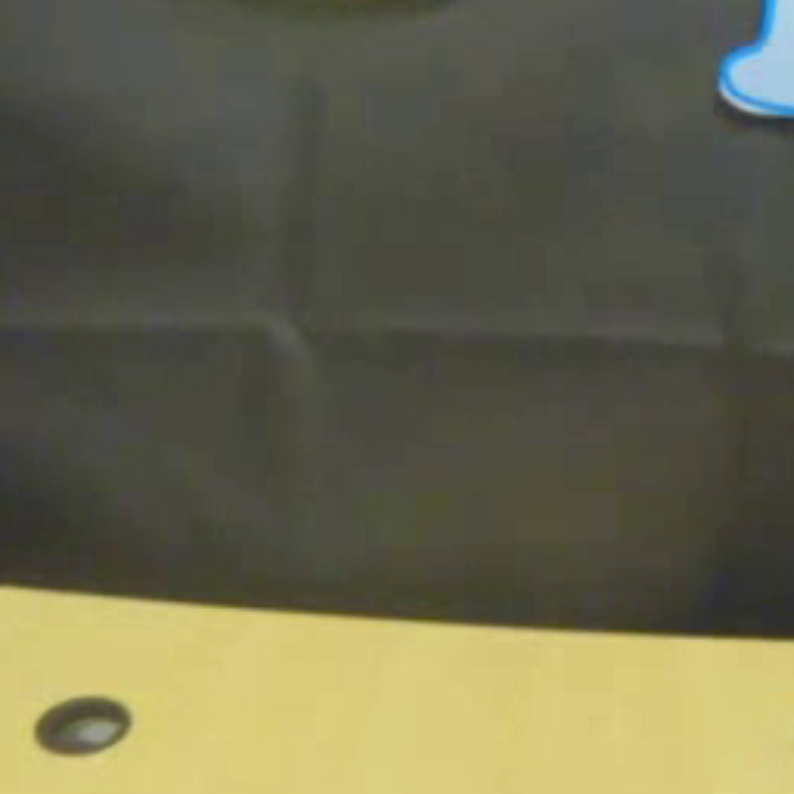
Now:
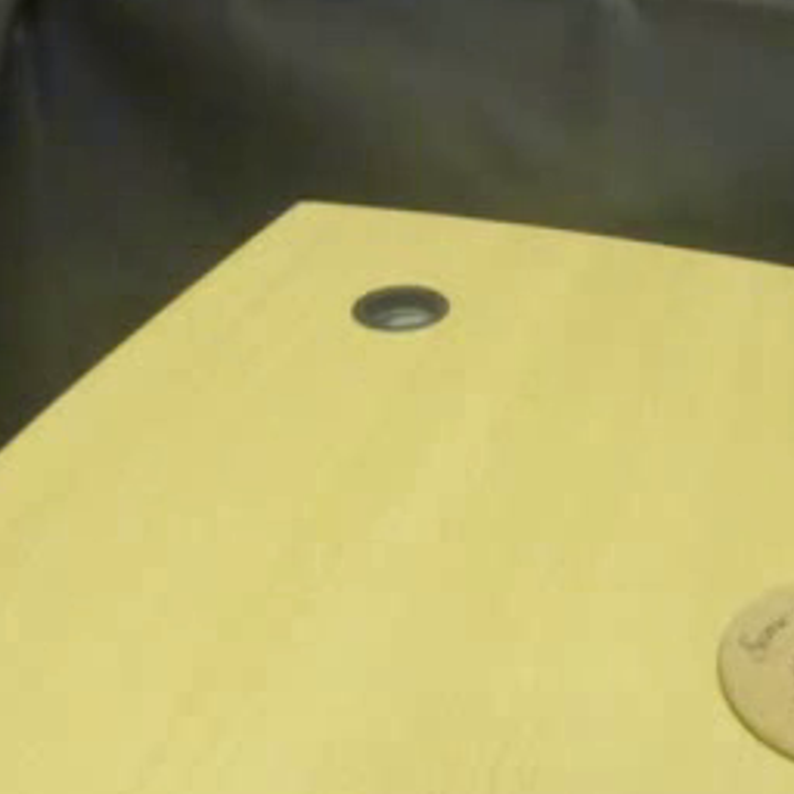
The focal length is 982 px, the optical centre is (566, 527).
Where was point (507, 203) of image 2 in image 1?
[196, 577]
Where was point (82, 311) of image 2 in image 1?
out of view
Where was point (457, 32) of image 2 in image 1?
[134, 378]
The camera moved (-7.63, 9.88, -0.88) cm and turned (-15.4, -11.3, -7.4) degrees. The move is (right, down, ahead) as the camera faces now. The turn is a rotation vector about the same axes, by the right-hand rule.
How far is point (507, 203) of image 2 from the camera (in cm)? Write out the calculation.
In image 1: (196, 577)
Lens distortion: too large to triangulate
Estimated depth ≈ 78.4 cm
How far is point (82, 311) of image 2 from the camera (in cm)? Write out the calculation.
In image 1: out of view, so can't triangulate
Estimated depth ≈ 99.1 cm
